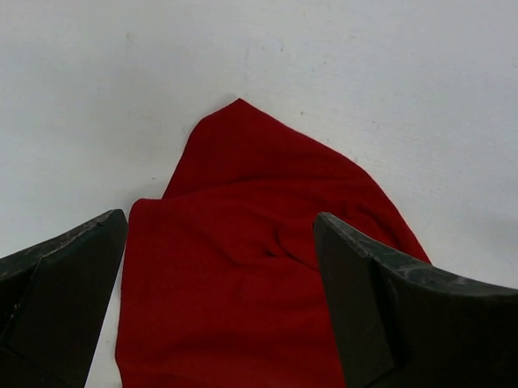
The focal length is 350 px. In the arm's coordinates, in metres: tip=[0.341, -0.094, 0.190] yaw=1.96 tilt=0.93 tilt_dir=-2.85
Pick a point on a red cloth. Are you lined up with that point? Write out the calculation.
Red cloth: pixel (224, 308)
Where the gripper would land, going straight down: (204, 205)
Offset right in the picture ~ 0.019 m
Offset up in the picture ~ -0.095 m
Picture right, in the arm's axes = (cos(yaw), sin(yaw)) = (cos(1.96), sin(1.96)) = (-0.379, 0.925)
Picture up, in the arm's axes = (-sin(yaw), cos(yaw)) = (-0.925, -0.379)
Move = offset right * picture right + offset up * picture up = 0.019 * (-0.379, 0.925) + (-0.095) * (-0.925, -0.379) = (0.081, 0.054) m
Target = tip + move = (0.341, -0.094) + (0.081, 0.054) = (0.422, -0.040) m
Length of the move = sqrt(0.081**2 + 0.054**2) = 0.097 m
Lined up (within 0.02 m)? 0.097 >= 0.02, so no
